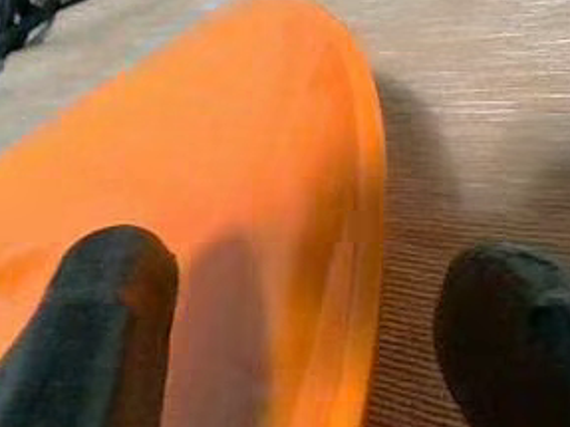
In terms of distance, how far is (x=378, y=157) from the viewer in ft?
0.443

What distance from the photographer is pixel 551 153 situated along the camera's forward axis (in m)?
0.147

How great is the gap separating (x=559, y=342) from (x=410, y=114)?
0.353 feet

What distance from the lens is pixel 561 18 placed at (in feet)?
0.583

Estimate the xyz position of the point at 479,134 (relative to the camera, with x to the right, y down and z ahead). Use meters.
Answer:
(0.039, -0.016, 0.161)

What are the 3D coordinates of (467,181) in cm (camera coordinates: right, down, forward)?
(3.5, -0.6, 15.2)

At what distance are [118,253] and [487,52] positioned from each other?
0.121 m

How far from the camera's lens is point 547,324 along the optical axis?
7.7 centimetres

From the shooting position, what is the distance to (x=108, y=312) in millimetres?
75

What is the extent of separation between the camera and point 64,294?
0.078m

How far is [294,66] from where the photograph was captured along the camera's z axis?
0.585 feet

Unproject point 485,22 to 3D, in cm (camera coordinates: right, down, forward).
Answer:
(4.8, -4.6, 19.2)

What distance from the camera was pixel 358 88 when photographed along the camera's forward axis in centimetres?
15.4

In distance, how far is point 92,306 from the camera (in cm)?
7.6
